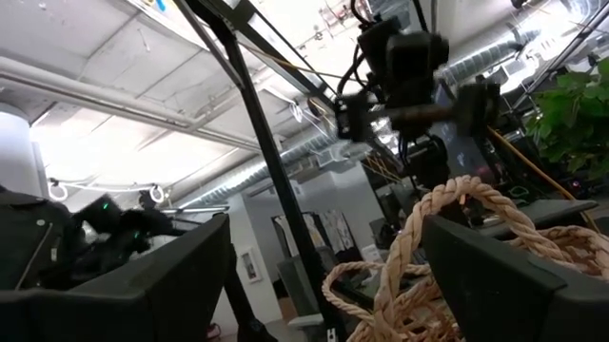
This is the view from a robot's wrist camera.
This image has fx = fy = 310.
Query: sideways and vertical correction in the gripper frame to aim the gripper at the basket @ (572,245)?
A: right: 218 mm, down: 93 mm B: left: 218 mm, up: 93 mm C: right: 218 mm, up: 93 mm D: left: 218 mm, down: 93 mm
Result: A
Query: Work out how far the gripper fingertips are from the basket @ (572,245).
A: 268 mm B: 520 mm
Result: A
